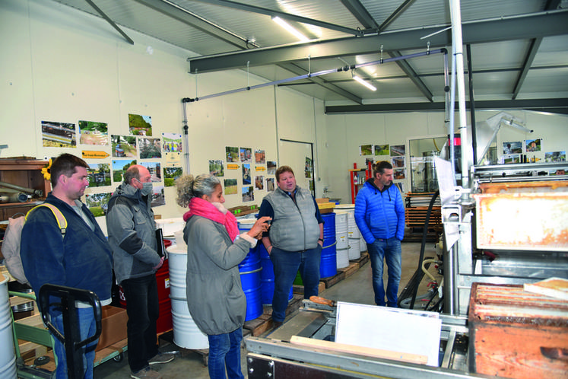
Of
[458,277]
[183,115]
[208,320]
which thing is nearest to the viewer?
[458,277]

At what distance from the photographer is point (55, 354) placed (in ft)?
7.46

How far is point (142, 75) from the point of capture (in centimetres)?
544

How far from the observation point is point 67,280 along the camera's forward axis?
85.0 inches

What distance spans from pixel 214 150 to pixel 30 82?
125 inches

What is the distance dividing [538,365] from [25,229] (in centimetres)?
249

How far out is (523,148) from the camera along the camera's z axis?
9.98m

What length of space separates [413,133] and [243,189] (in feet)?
19.6

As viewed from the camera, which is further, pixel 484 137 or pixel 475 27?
pixel 475 27

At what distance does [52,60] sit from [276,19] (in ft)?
9.08

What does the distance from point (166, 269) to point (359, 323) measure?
8.51ft

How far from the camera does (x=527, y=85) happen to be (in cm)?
916

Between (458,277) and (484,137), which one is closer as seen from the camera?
(458,277)

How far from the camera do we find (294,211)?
365 cm

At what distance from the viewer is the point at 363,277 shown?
5.73 m

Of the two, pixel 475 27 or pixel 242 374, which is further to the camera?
pixel 475 27

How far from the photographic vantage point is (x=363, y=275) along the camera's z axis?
5.82m

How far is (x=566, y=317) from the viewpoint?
110 cm

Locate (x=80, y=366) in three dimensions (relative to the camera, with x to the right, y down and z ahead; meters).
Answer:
(-1.03, 0.89, 1.81)

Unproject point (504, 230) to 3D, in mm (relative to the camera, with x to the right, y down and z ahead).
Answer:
(808, 149, 1312)

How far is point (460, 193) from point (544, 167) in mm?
680

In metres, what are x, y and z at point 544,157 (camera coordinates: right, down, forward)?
(7.16, -0.87, 9.83)

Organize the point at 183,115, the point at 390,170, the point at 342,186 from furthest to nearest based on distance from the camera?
the point at 342,186 > the point at 183,115 > the point at 390,170
